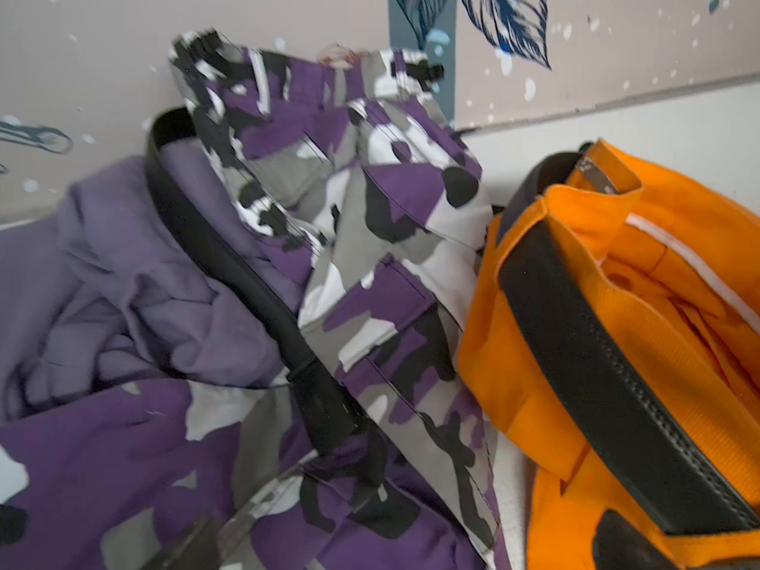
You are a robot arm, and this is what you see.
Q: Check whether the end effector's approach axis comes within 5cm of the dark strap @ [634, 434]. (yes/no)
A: no
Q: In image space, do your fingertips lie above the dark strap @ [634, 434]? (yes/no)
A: no
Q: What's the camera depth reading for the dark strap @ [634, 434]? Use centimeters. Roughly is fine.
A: approx. 15cm
